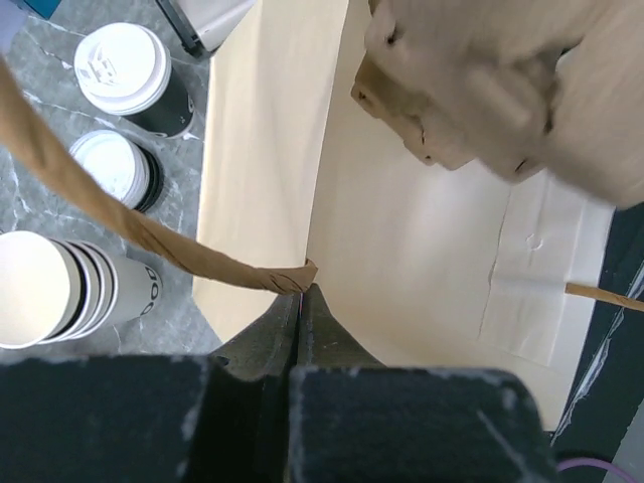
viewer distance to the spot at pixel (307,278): 10.4 centimetres
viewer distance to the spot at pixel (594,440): 39.0 centimetres
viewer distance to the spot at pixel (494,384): 3.3 centimetres
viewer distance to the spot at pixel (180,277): 45.7 centimetres
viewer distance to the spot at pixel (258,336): 9.1 centimetres
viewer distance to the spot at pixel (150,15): 50.4 centimetres
